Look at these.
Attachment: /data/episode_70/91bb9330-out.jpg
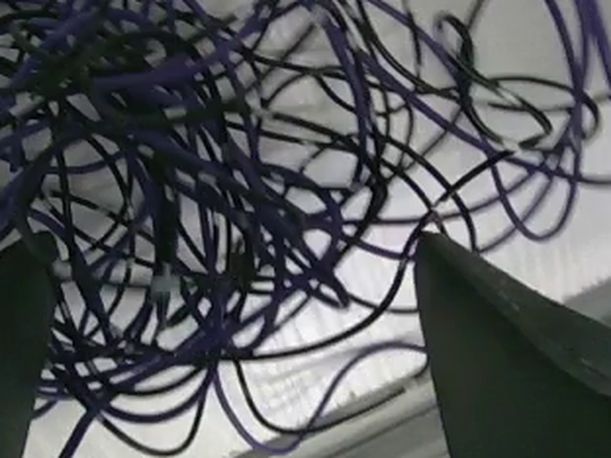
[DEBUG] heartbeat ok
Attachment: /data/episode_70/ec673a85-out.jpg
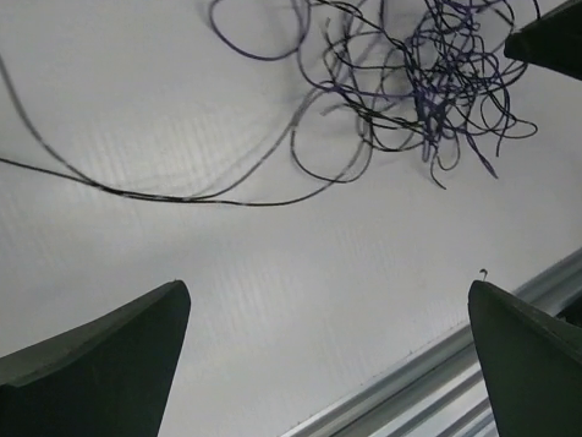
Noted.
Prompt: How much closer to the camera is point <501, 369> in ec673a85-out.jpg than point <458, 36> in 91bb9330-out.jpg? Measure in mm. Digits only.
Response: 71

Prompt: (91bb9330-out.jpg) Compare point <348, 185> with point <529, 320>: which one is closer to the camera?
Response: point <529, 320>

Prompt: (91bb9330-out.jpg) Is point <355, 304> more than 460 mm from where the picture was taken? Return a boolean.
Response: false

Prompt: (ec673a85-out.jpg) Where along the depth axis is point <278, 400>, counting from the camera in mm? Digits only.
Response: 304

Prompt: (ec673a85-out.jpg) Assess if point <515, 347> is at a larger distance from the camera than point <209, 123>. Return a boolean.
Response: false

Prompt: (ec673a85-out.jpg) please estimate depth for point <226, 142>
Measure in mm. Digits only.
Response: 277

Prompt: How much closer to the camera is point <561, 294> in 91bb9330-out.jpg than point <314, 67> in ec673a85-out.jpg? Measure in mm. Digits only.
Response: 64

